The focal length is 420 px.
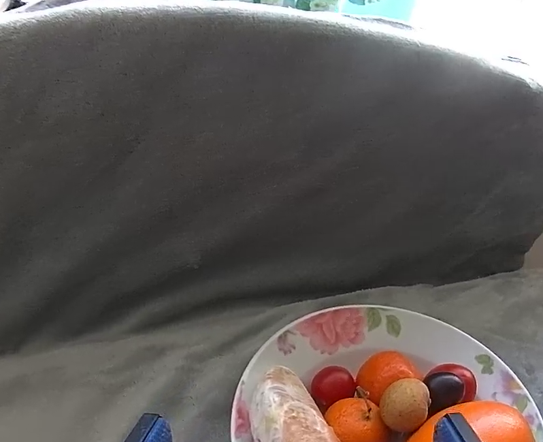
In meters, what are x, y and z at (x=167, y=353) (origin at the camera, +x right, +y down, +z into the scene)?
(-0.064, 0.078, 0.240)

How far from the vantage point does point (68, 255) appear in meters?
0.242

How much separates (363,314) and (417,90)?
0.516ft

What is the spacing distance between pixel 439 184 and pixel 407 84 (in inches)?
3.68

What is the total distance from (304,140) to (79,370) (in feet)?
0.643

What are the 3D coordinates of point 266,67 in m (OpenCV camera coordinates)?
(-0.004, -0.089, 0.230)

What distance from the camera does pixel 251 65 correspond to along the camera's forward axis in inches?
8.93

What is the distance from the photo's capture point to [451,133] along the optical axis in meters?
0.293

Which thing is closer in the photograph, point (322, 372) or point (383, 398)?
point (383, 398)

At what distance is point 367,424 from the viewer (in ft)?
0.582

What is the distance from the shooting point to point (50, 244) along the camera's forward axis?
23.4 centimetres

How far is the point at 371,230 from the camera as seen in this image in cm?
31.8

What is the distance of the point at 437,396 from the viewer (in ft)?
0.612

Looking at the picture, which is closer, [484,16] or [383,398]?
[383,398]

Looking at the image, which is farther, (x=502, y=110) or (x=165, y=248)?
(x=502, y=110)

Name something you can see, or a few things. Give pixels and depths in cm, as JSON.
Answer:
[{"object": "grey blanket", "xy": [106, 195], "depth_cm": 23.4}, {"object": "white floral plate", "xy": [515, 387], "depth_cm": 21.0}]

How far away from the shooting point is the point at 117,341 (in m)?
0.247
